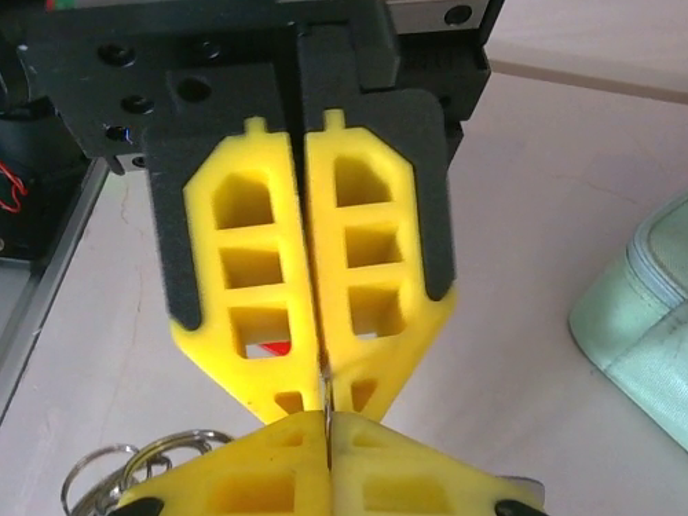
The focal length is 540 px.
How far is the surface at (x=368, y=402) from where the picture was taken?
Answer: I'd say 9.9 cm.
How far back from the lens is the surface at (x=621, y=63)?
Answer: I'd say 69.5 cm.
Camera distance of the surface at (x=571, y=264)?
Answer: I'd estimate 45.1 cm.
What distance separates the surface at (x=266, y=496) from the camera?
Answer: The surface at (x=266, y=496) sits about 7.3 cm away.
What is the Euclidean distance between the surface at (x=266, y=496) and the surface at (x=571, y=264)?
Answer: Around 42.8 cm.
